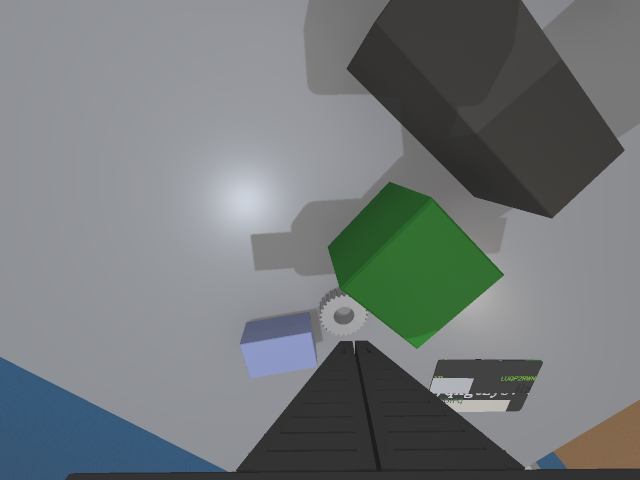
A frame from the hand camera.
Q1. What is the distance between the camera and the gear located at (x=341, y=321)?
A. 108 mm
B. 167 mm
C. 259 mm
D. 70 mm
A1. B.

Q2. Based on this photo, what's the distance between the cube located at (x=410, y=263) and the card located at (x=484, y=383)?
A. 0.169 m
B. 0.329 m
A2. A.

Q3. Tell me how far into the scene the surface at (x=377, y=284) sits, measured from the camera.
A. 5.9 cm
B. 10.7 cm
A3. B.

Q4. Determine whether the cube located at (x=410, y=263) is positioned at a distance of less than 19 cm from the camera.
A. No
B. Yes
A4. B.

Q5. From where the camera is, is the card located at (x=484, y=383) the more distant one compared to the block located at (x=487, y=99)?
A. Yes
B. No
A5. A.

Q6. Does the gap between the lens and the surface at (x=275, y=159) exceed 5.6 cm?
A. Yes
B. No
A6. A.

